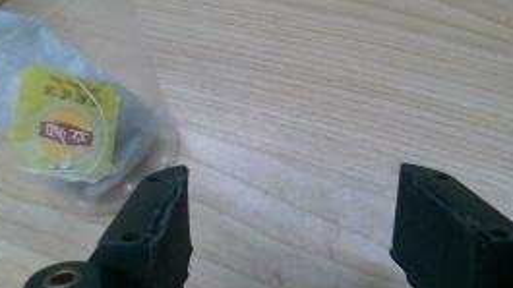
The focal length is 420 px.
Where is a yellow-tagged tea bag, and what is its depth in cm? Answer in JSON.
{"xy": [68, 109], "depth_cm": 12.6}
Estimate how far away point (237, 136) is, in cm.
15.2
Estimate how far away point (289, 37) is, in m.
0.175
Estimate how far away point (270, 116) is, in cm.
15.5
